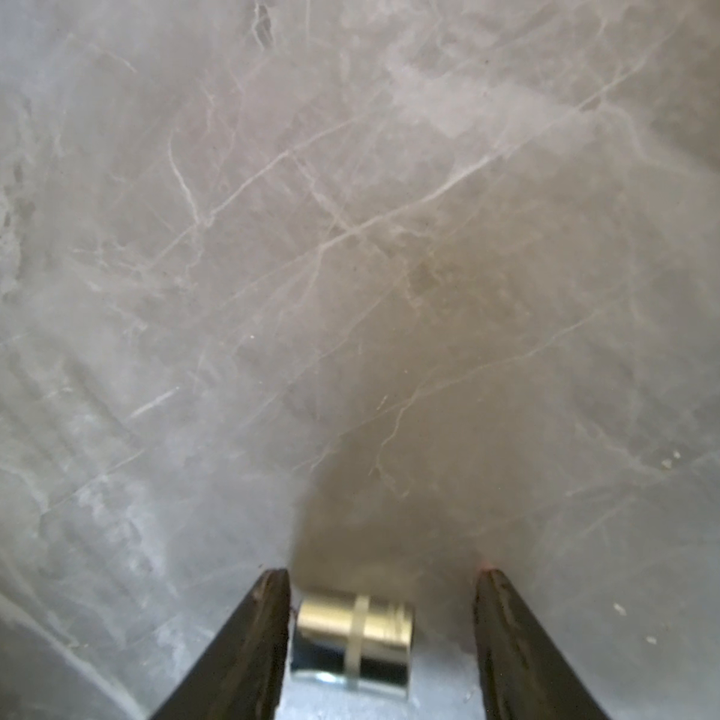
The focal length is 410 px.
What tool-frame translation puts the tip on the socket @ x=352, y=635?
Roughly 0.4 cm left, 0.5 cm down and 0.6 cm back.
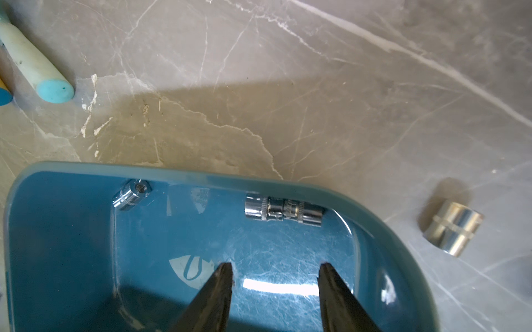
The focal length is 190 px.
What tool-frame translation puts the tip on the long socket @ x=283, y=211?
Roughly 0.9 cm right, 0.8 cm up and 3.5 cm forward.
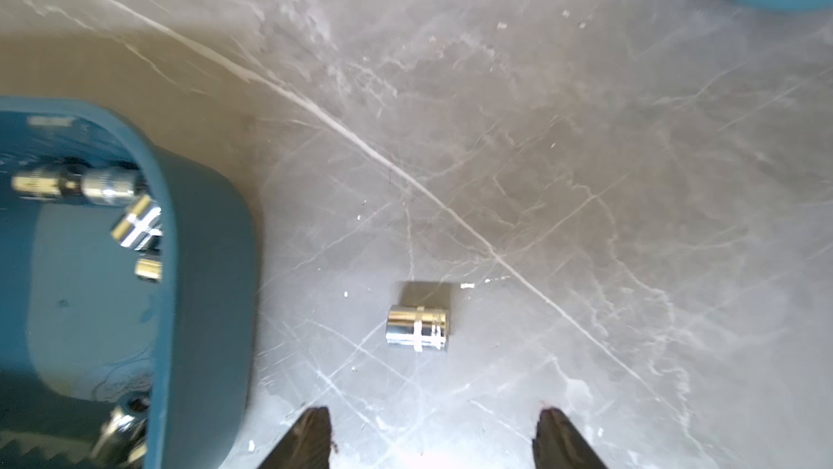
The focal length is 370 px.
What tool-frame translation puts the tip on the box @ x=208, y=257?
Roughly 8.0 cm left, 1.4 cm up and 5.4 cm forward.
